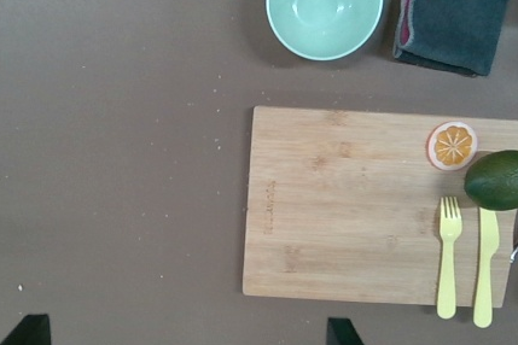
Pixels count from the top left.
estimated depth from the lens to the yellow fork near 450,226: 55 cm
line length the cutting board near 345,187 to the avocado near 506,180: 17 cm
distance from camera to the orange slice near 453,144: 54 cm
